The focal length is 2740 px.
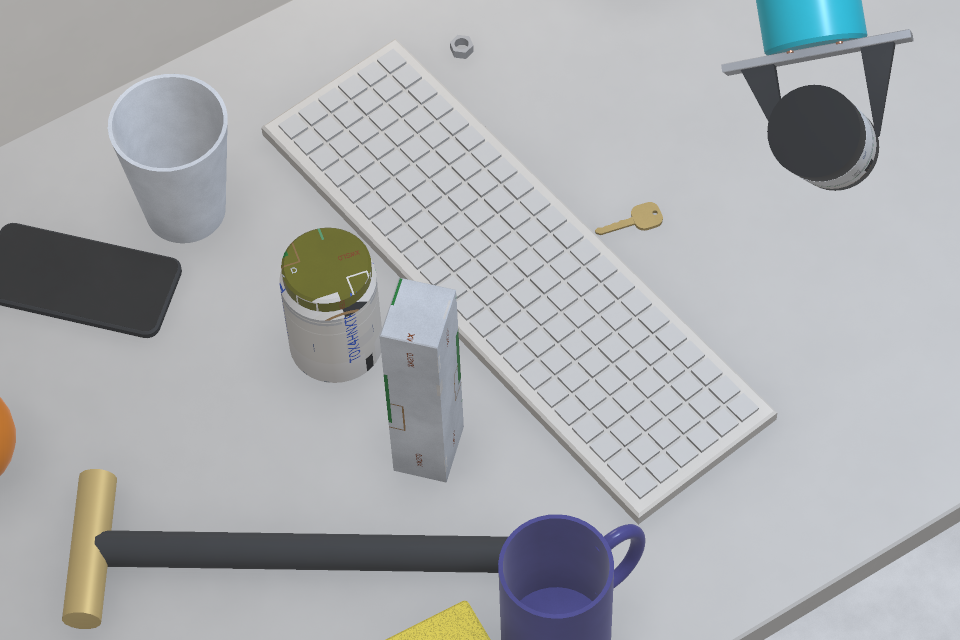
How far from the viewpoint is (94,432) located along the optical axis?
1952mm

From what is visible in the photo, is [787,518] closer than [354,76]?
Yes

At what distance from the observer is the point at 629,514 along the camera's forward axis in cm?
190.4

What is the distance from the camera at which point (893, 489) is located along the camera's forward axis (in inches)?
75.35

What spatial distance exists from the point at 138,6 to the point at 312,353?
0.782 metres

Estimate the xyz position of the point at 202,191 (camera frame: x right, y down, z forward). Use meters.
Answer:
(-0.200, -0.093, 1.975)

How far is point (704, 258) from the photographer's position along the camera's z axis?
6.619 feet

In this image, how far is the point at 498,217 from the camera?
6.640 ft

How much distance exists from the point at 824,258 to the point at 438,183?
0.291 m

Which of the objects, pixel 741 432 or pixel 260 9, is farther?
pixel 260 9

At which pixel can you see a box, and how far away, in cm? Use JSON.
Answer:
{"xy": [422, 378], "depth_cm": 180.6}

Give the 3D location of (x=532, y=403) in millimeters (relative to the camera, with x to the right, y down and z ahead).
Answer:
(37, 59, 1941)

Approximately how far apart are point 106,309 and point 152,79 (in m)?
0.171

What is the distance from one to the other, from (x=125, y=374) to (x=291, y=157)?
0.214 meters

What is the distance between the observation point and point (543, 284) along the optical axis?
1989 millimetres

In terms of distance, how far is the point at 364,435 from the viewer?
1946 mm

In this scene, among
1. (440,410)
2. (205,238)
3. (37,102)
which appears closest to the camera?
(440,410)

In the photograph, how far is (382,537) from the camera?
1.877 m

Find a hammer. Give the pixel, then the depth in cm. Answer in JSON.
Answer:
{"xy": [240, 550], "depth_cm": 187.3}
